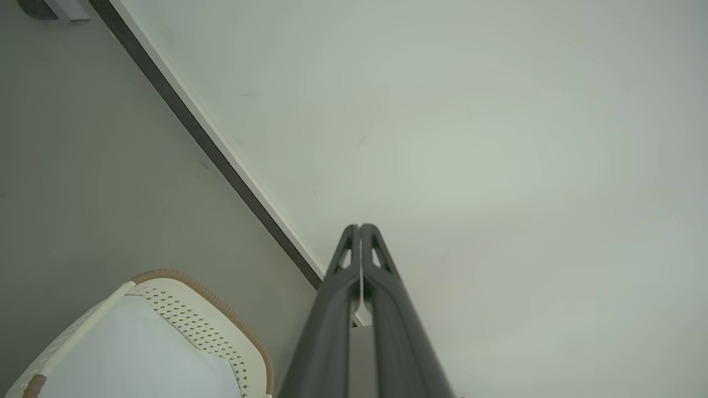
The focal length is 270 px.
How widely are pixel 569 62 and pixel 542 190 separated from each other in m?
0.28

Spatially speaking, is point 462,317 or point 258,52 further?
point 462,317

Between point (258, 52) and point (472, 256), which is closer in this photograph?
point (258, 52)

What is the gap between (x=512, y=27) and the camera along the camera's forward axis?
19.04 inches

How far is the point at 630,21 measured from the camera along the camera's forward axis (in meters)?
0.45

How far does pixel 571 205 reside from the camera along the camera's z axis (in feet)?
2.17

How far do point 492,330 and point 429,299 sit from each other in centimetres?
28.3

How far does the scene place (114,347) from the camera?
355mm

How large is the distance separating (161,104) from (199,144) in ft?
0.39

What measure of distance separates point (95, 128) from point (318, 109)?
425mm

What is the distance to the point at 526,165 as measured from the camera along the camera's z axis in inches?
24.47

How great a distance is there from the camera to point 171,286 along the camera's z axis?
39.0 cm

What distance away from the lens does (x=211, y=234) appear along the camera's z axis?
2.073ft

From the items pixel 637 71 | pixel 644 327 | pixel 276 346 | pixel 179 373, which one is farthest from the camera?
pixel 644 327

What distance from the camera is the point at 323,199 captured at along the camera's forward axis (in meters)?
0.74

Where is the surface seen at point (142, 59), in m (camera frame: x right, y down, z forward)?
(-0.467, -0.336, 0.573)

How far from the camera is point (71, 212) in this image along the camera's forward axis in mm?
405

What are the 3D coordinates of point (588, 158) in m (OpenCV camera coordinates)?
(0.534, -0.118, 0.595)

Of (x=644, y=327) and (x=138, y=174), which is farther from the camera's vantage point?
(x=644, y=327)

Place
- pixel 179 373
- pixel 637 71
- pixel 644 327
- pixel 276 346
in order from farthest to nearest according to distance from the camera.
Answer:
pixel 644 327, pixel 276 346, pixel 637 71, pixel 179 373

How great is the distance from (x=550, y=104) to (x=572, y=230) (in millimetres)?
356

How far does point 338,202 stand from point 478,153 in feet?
1.20

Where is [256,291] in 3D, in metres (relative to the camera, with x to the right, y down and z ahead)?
(-0.254, 0.209, 0.697)
